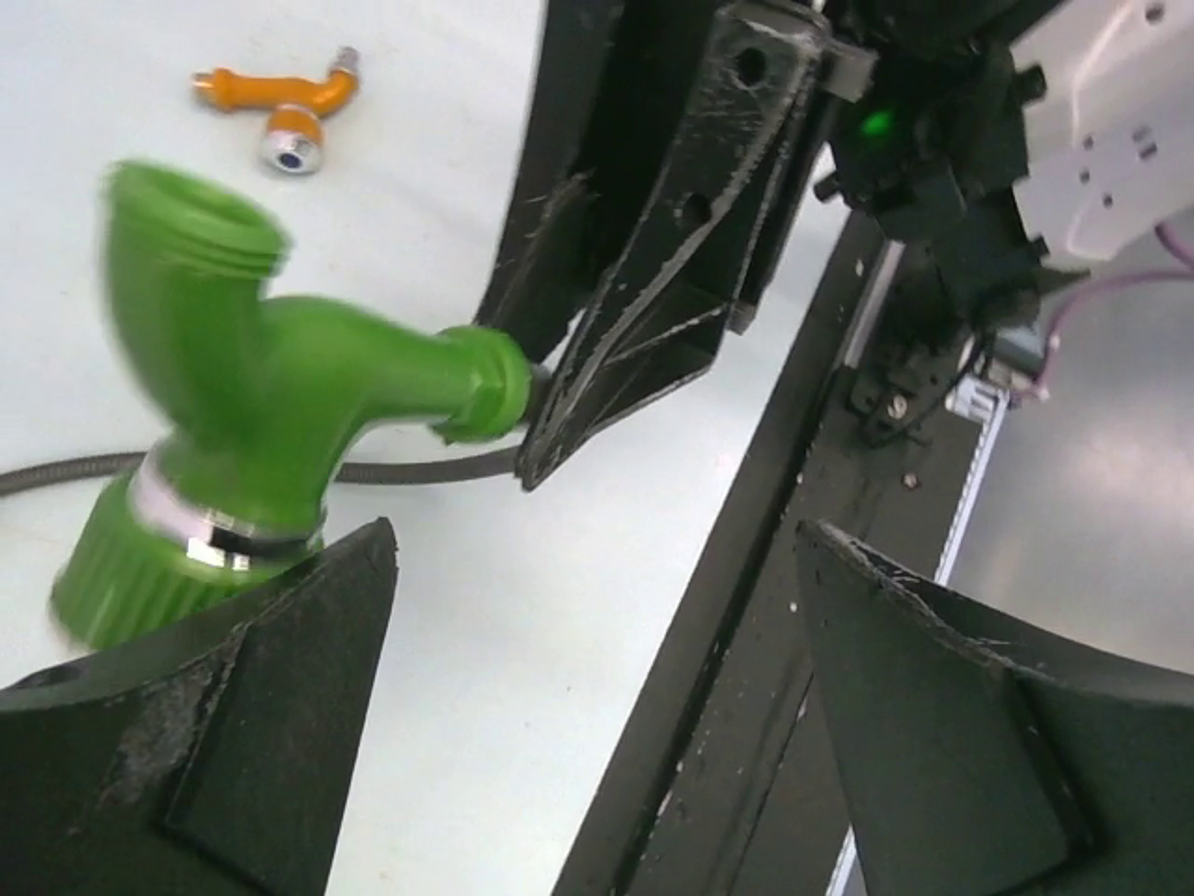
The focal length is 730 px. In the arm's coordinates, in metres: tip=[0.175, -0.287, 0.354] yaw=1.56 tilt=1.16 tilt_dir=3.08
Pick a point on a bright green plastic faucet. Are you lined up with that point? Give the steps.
Bright green plastic faucet: at (267, 387)
Going straight down, the gripper lands at: (538, 622)
Offset right in the image ≈ -0.051 m
Offset up in the image ≈ 0.013 m
Image right, in the arm's axes = (cos(yaw), sin(yaw)) = (cos(1.56), sin(1.56)) = (0.011, 1.000)
Image up, in the arm's axes = (-sin(yaw), cos(yaw)) = (-1.000, 0.011)
Move = offset right × image right + offset up × image up = -0.051 × (0.011, 1.000) + 0.013 × (-1.000, 0.011) = (-0.014, -0.051) m
Goal = tip + move = (0.175, -0.287) + (-0.014, -0.051) = (0.161, -0.338) m
Distance to move = √((-0.014)² + (-0.051)²) = 0.053 m
Lined up (within 0.02 m)? 0.053 ≥ 0.02, so no
